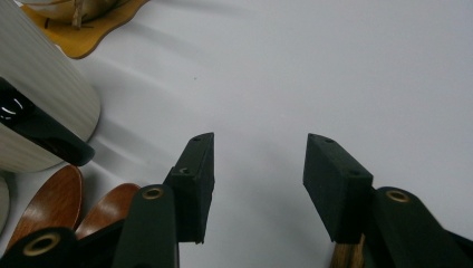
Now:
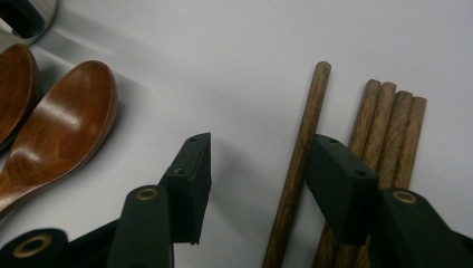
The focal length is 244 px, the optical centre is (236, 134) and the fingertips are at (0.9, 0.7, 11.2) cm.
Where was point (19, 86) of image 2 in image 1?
[68, 198]
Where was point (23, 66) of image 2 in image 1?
[74, 183]
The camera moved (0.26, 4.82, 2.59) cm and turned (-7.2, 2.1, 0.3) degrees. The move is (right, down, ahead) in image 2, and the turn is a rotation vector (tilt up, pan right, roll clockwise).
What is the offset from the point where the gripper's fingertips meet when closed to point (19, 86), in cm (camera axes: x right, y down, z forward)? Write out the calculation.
Match in image 1: (68, 198)
Lens distortion: small
Without the rotation = (68, 198) rotated by (7.2, -2.1, -0.3) degrees = (59, 168)
Shift in y = 168 - 86 = 82 px
Pixels from centre = 168 - 134 = 34 px
Depth = (focal length * move down - pixels from centre * move ahead) / shift = (244 * 4.82 - 34 * 2.59) / 82 = (1176.08 - 88.06) / 82 = 1088.02 / 82 = 13.3 cm
Right of the camera: about -12.0 cm
Down from the camera: about -2.6 cm
Offset = (right, down, depth) - fingertips = (-12.0, -2.6, 13.3) - (0.9, 0.7, 11.2) = (-12.9, -3.3, 2.1) cm
Between the fingers? no
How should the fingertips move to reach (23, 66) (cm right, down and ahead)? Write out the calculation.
Match in image 1: (74, 183)
Lens distortion: small
Without the rotation = (74, 183) rotated by (7.2, -2.1, -0.3) degrees = (64, 153)
Shift in y = 153 - 66 = 87 px
Pixels from centre = 153 - 134 = 19 px
Depth = (focal length * move down - pixels from centre * move ahead) / shift = (244 * 4.82 - 19 * 2.59) / 87 = (1176.08 - 49.21) / 87 = 1126.87 / 87 = 13.0 cm
Right of the camera: about -11.5 cm
Down from the camera: about -3.6 cm
Offset = (right, down, depth) - fingertips = (-11.5, -3.6, 13.0) - (0.9, 0.7, 11.2) = (-12.4, -4.3, 1.8) cm
Between the fingers? no
